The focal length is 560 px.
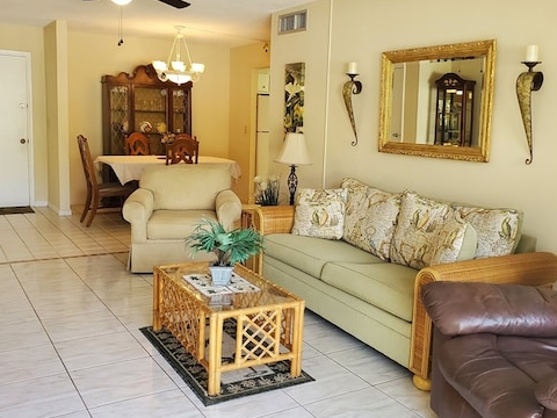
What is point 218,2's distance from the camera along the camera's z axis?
5.27 m

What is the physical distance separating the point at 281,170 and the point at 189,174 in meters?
1.02

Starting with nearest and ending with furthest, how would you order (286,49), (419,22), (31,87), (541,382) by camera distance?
(541,382)
(419,22)
(286,49)
(31,87)

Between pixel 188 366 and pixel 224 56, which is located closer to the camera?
pixel 188 366

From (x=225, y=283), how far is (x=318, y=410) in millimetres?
830

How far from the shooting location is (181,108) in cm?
824

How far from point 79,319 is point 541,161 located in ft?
9.71

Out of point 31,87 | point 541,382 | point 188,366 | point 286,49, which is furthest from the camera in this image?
point 31,87

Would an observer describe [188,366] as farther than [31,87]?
No

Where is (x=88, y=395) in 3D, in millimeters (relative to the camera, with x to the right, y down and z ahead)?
(-873, 859, 2699)

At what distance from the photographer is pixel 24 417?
250 centimetres

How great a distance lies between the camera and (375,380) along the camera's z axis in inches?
114

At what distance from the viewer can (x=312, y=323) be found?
371 centimetres

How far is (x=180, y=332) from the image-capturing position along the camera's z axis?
10.1ft

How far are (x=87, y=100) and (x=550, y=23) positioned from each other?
637 centimetres

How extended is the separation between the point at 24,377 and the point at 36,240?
3.19 meters

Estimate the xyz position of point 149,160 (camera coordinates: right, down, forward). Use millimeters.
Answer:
(-1540, -578, 6844)

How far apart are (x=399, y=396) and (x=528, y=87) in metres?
1.82

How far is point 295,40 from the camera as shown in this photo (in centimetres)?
539

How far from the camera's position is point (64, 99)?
699cm

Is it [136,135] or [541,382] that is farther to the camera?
[136,135]

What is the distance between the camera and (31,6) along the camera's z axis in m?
5.92

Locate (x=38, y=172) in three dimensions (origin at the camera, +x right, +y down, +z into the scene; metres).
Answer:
(-3.20, -0.49, 7.78)
